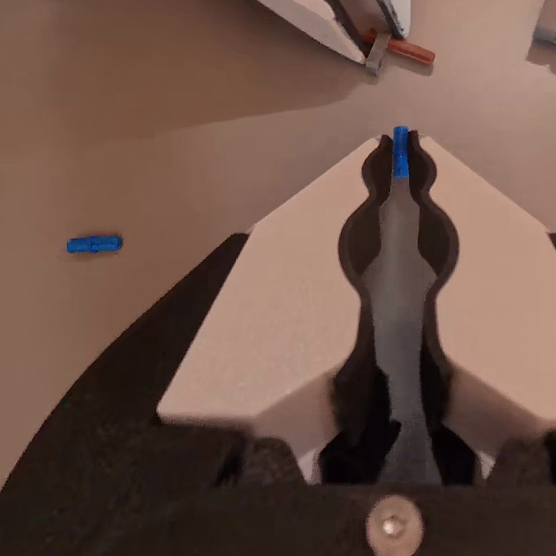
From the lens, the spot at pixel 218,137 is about 17 cm away.
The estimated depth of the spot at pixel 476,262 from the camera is 8 cm.
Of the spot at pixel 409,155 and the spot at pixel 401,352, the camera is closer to the spot at pixel 409,155.
